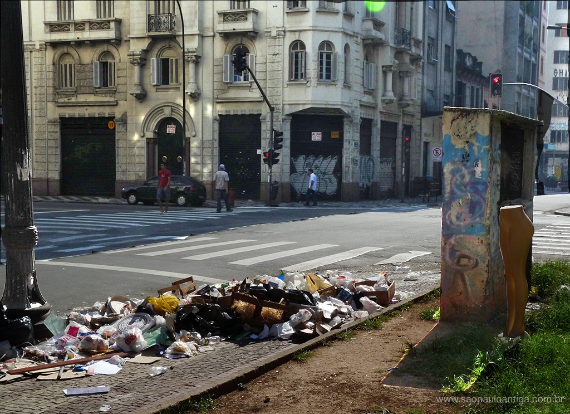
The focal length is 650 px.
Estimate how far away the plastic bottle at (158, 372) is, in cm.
505.1
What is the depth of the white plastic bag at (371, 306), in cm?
732.8
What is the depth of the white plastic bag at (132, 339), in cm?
572.3
